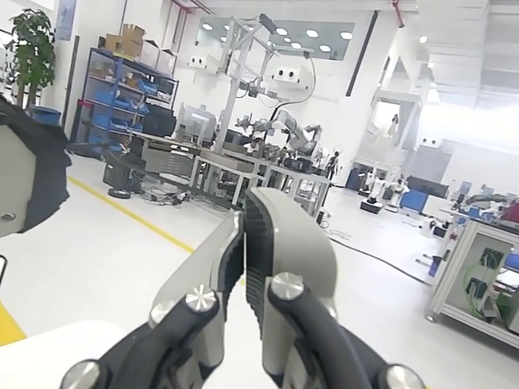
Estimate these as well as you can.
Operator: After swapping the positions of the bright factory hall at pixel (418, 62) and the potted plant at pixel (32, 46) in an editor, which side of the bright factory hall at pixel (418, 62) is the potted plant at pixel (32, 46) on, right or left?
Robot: Right.
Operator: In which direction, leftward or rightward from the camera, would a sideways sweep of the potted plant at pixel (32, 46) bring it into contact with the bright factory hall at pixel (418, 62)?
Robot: Rightward.
